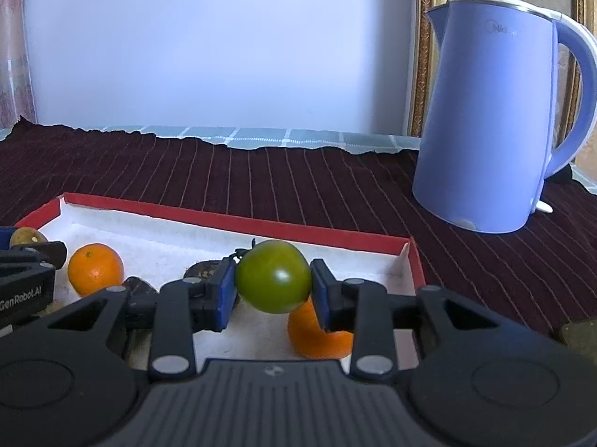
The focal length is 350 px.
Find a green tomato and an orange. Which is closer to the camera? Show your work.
Green tomato: pixel (273, 276), depth: about 12.7 cm
Orange: pixel (95, 268), depth: about 21.1 cm
Comparison: 12.7 < 21.1
Answer: green tomato
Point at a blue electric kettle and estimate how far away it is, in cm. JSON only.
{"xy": [490, 118], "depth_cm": 27.8}
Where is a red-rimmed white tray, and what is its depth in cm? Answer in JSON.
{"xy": [215, 217], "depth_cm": 26.7}
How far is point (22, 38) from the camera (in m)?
0.909
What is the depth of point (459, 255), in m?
0.271
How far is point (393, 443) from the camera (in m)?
0.038
